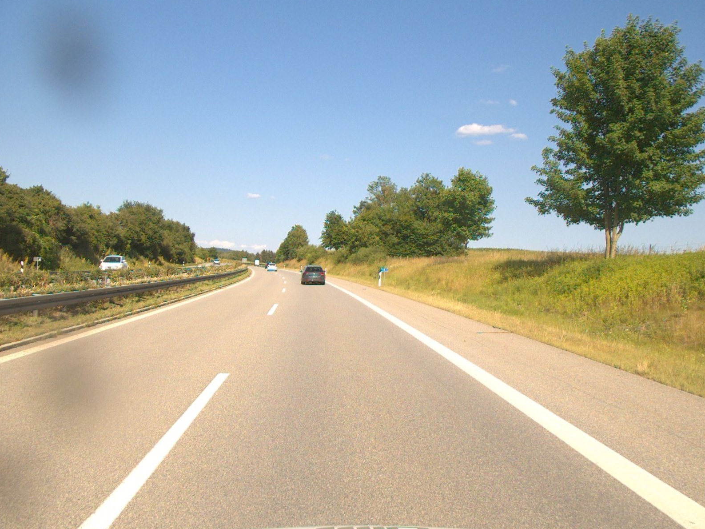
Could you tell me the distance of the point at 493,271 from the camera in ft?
137

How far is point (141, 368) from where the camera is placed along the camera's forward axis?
35.1ft

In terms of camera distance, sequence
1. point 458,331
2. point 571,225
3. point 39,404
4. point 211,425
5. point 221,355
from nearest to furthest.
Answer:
1. point 211,425
2. point 39,404
3. point 221,355
4. point 458,331
5. point 571,225

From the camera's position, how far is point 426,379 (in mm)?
9832

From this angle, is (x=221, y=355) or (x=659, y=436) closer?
(x=659, y=436)

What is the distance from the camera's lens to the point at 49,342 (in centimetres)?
1403

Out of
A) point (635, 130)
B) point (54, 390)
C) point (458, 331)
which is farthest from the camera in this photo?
point (635, 130)

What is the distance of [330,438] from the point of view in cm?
646

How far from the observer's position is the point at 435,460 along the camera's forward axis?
577 centimetres

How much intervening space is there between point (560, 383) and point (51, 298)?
11.4 m

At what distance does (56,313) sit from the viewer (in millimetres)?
17810

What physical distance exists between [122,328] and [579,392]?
11.9 metres

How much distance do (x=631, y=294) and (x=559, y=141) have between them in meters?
10.7

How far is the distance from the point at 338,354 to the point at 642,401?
5.61 meters

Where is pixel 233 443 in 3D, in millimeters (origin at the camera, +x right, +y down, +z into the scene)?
(-1040, 1492, 6271)

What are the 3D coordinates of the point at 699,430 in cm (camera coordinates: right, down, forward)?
(330, 150, 693)

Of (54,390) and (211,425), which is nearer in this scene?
(211,425)

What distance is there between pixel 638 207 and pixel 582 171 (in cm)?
336

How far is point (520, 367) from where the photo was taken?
11089 mm

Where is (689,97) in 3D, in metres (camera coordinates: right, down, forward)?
(13.92, -6.59, 29.94)

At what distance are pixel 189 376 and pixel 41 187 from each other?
7345 cm

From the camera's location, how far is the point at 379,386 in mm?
9270
